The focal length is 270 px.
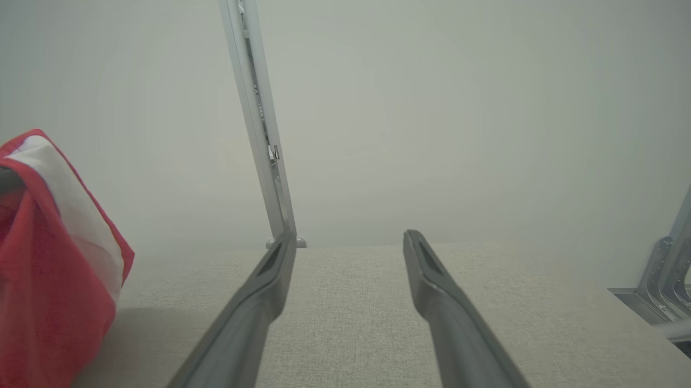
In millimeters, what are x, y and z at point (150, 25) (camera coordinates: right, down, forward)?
(-434, -427, 578)

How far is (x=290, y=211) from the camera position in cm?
74.4

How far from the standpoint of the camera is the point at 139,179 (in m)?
0.736

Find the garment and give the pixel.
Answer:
(49, 302)

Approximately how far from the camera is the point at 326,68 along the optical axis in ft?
1.927

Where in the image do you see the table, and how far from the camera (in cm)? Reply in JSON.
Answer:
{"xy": [351, 323], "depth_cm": 28.1}

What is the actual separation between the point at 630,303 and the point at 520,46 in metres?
0.720

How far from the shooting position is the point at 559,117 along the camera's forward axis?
0.563m

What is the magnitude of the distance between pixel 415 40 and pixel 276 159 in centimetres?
41.5

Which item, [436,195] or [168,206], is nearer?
[436,195]

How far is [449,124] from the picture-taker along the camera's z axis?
60.1 centimetres

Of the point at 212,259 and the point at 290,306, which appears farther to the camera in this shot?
the point at 212,259

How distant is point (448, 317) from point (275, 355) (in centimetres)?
23.0

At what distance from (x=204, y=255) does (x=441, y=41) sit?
2.043ft

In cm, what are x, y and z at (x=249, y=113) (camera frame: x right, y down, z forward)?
(-22.8, -24.6, 64.1)

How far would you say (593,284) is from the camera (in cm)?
32.0

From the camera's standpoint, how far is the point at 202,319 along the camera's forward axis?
302mm

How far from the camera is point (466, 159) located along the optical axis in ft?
2.055

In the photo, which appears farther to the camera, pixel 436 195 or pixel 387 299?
pixel 436 195
